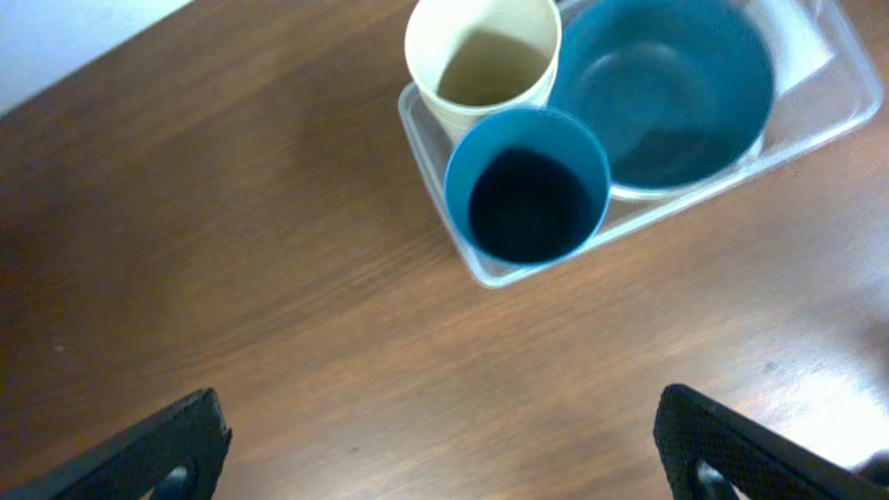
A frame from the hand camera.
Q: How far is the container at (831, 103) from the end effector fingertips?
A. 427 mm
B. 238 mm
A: A
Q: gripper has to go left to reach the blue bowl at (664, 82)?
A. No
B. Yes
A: A
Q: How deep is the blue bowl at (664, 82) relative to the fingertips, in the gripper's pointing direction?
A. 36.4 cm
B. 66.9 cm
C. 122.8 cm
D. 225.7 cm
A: A
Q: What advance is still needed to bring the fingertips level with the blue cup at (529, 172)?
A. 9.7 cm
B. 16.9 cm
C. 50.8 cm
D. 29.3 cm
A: D
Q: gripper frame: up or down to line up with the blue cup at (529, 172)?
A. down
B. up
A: A
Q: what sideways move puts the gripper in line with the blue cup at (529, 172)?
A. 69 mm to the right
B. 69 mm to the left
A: A
